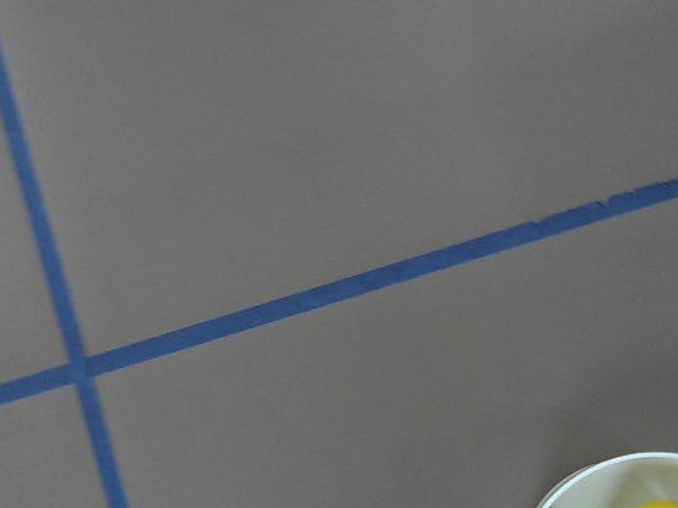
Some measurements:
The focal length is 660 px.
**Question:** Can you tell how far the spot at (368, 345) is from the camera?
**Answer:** Approximately 0.313 metres

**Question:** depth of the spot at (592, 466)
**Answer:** Approximately 0.284 metres

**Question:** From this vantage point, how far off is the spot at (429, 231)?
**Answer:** Approximately 0.315 metres

